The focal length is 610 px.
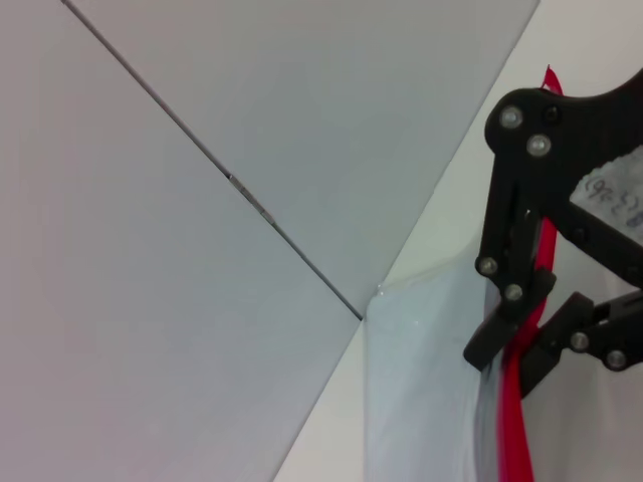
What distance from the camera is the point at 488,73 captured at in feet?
1.914

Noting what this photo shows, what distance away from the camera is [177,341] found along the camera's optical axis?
1.238 feet

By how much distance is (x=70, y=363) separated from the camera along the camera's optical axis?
33.5 cm

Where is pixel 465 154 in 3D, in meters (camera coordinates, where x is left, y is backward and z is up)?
(-0.136, -0.553, 0.081)

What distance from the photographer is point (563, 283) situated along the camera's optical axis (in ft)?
1.338

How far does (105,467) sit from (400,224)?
288 mm

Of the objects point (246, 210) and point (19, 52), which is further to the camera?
point (246, 210)

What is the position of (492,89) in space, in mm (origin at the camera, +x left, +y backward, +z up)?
(-171, -594, 149)

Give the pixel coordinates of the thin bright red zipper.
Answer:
(514,423)

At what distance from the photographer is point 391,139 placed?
1.624 ft

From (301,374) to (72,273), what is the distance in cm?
18.8

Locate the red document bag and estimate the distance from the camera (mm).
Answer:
[422, 382], 414 mm

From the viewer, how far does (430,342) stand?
432 mm

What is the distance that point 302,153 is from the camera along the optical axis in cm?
43.1

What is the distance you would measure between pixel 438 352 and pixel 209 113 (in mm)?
221

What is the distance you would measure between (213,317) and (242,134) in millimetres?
120

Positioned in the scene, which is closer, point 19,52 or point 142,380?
point 19,52

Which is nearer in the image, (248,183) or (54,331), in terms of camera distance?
(54,331)

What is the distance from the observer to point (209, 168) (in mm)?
380
